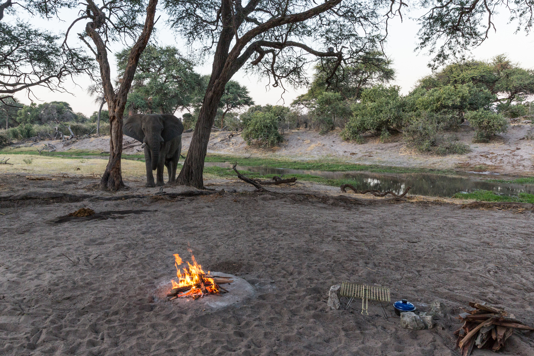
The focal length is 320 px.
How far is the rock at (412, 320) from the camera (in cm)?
307.6
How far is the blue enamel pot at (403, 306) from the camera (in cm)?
331.2
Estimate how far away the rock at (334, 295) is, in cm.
347.9
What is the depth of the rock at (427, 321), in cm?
307.0
